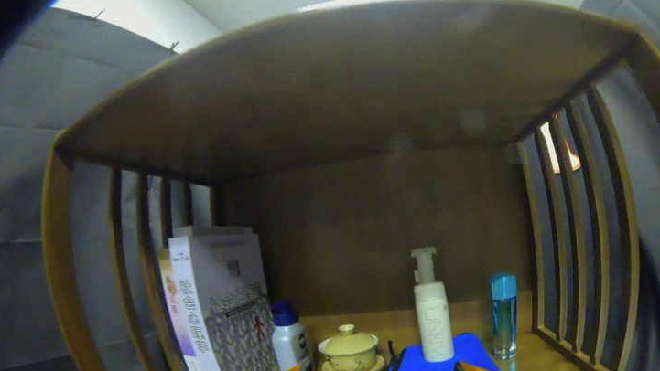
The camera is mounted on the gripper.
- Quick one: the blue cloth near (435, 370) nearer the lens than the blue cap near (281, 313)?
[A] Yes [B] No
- A
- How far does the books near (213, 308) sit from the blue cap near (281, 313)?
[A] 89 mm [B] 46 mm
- A
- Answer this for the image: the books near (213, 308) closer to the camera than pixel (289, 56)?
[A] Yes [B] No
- B
